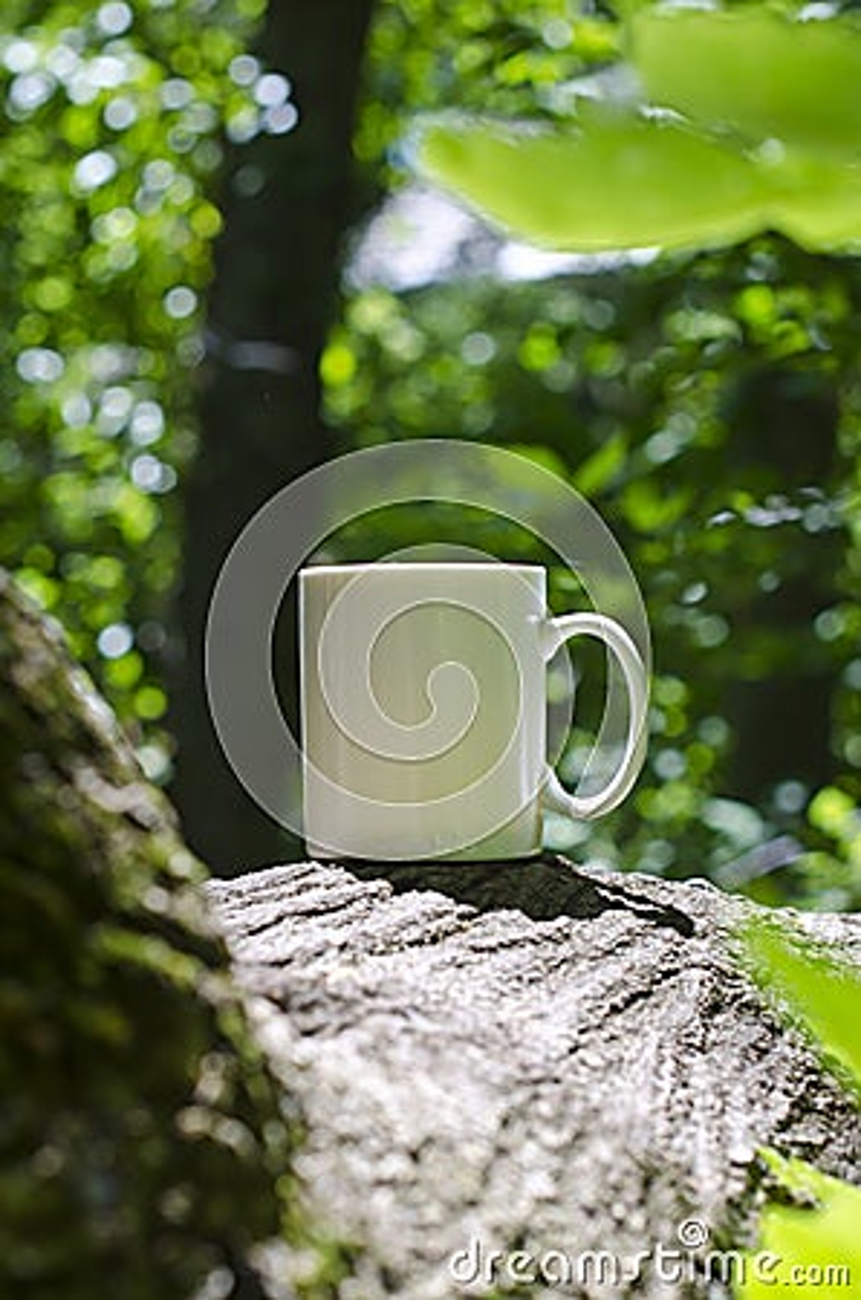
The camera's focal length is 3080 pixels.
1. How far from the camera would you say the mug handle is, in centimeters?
108.7 centimetres
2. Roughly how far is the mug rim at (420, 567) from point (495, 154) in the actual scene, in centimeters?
54.8 centimetres
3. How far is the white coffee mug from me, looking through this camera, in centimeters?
100.4 centimetres
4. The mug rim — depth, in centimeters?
101.6 centimetres
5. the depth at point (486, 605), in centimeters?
101.7 centimetres
